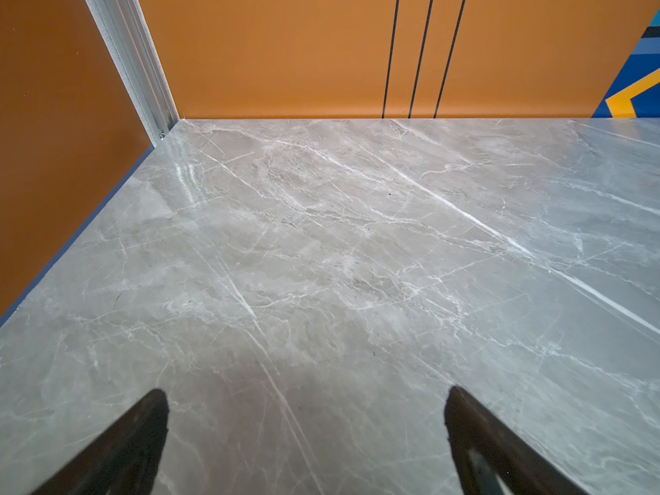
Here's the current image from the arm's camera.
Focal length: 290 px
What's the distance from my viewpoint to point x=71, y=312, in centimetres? ~19.8 centimetres
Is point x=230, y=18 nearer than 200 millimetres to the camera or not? No
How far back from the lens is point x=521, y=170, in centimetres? ~30.7 centimetres
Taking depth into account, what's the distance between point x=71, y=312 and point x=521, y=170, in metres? ~0.419 metres
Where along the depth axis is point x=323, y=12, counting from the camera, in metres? ~0.342 metres
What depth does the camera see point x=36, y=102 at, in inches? ~9.8 inches
